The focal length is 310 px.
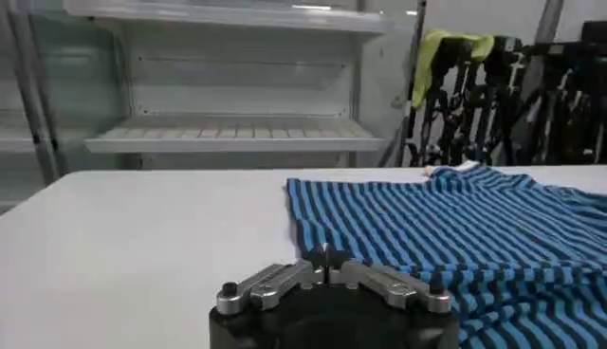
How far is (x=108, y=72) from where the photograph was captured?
107.8 centimetres

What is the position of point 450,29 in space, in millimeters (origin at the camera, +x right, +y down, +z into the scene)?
(714, -724, 1514)

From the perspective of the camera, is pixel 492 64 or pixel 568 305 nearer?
pixel 568 305

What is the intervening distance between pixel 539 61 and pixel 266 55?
115.7 centimetres

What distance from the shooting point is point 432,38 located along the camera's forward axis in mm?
1117

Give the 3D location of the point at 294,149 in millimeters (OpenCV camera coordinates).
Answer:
(-31, -91, 987)

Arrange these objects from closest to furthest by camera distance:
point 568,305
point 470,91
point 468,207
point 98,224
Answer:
point 568,305 < point 98,224 < point 468,207 < point 470,91

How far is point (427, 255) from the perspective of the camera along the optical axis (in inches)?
13.15

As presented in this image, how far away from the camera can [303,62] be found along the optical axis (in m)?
1.255

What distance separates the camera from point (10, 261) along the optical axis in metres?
0.298

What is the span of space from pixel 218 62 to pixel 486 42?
0.981m

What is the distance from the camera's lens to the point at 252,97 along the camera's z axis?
1272 millimetres

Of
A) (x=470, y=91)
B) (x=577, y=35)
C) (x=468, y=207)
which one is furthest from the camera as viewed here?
(x=577, y=35)

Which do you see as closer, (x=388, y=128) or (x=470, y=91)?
(x=388, y=128)

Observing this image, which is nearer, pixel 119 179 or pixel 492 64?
pixel 119 179

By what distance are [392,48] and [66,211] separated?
93.1cm

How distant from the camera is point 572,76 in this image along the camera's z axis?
1.280 meters

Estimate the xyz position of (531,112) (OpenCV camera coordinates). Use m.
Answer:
(1.030, -0.299, 1.407)

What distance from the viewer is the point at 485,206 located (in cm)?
45.3

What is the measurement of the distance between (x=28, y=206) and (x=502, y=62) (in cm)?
143.2

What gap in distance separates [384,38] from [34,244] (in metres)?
1.040

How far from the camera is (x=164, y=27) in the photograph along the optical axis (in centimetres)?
114.1

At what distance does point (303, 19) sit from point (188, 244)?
29.80 inches
